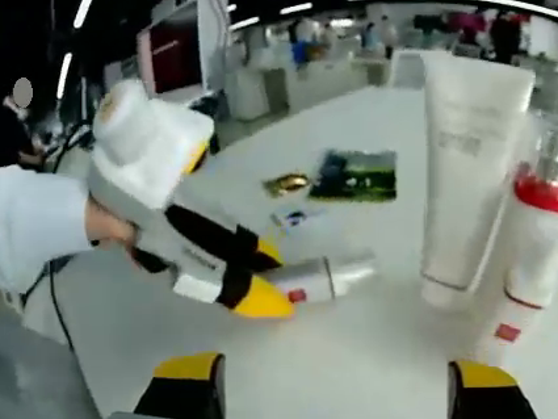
Question: how far away is point (138, 297) from the camera in this shot
Use centimetres. Answer in JSON.
Answer: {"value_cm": 28.4}

Question: Find the distance between point (267, 227) and the camera. Use centimetres. Answer in JSON.
Answer: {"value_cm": 33.6}

Question: If I drew a straight line from point (322, 321) to point (334, 72), how long would it be? Use centimetres. Answer in JSON.
Answer: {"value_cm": 265.6}

Question: Give an estimate of the distance between point (342, 12) and point (267, 227). Use centimetres. Answer in JSON.
Answer: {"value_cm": 396.8}

Question: Which object lies further away from the lens, point (334, 72) or point (342, 12)? Answer in JSON.
Answer: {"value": "point (342, 12)"}

Question: Estimate the distance between the camera and point (131, 271). Use centimetres. Answer in JSON.
Answer: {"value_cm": 32.9}

Question: closer to camera: point (171, 156) or point (322, 321)? Answer in JSON.
Answer: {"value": "point (171, 156)"}

Question: Checking: how far is point (131, 271) from point (138, 297)? Use centimetres. Answer in JSON.
Answer: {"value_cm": 5.8}

